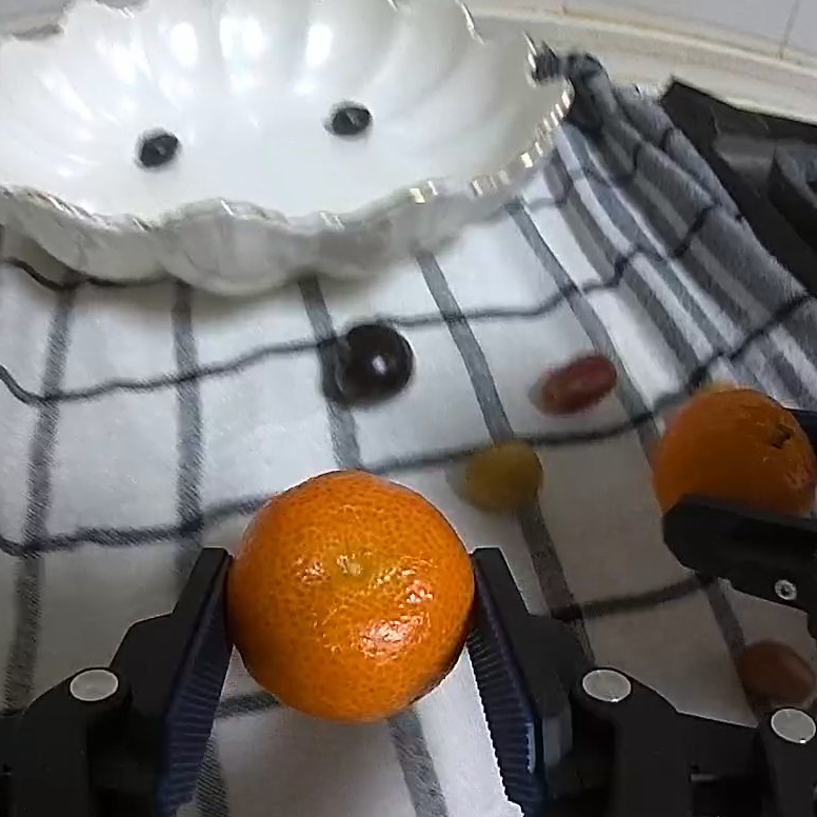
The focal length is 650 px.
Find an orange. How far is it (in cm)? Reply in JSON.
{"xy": [346, 578], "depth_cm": 9.8}
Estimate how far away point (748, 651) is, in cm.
15.9
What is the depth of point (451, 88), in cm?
32.8
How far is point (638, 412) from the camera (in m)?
0.22
